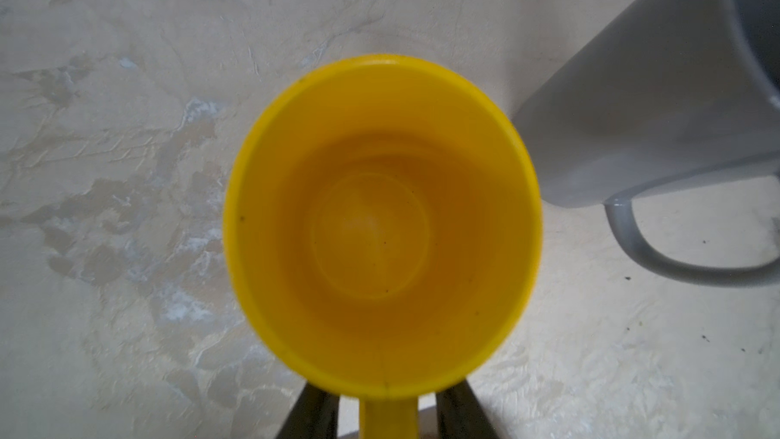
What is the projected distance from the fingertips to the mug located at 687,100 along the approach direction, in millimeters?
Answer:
approx. 32mm
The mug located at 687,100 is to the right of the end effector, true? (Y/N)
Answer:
Y
